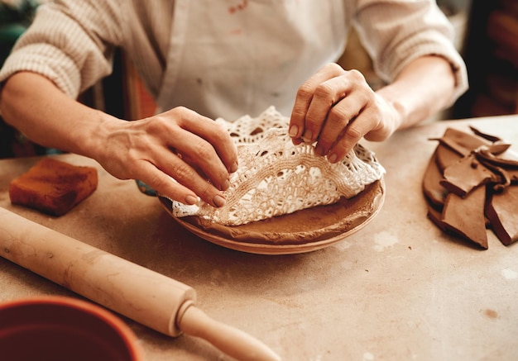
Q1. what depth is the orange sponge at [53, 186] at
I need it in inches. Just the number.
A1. 34.2

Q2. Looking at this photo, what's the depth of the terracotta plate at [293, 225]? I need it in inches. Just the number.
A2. 32.3

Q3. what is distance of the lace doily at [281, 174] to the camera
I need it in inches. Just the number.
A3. 34.1

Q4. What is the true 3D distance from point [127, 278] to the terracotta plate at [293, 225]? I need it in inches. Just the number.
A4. 8.1

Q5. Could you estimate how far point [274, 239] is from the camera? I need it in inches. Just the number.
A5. 29.6

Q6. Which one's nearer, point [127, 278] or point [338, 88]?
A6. point [127, 278]

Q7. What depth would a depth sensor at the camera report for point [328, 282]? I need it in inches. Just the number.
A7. 30.8

